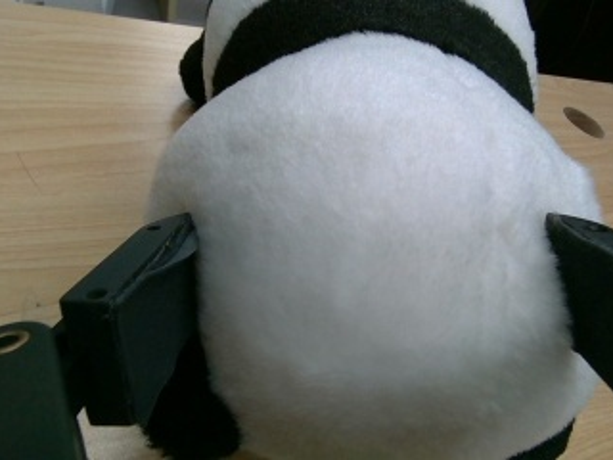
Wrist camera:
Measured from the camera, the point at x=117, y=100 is 22.4 centimetres away.
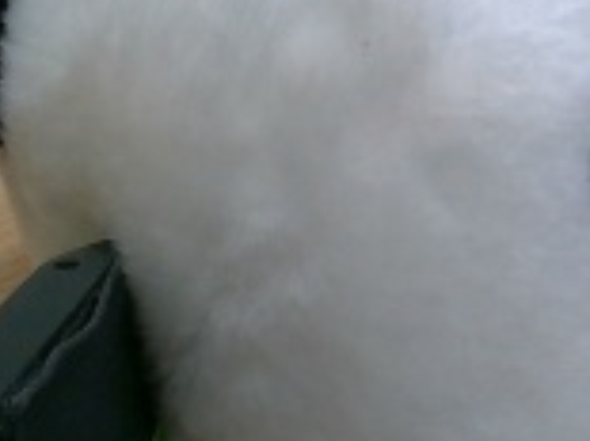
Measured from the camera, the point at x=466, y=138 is 7.2 centimetres away.
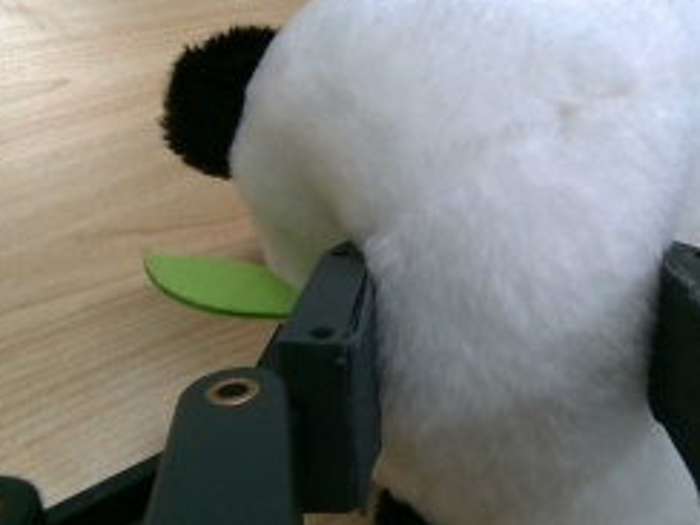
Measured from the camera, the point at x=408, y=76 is 8.7 centimetres away.
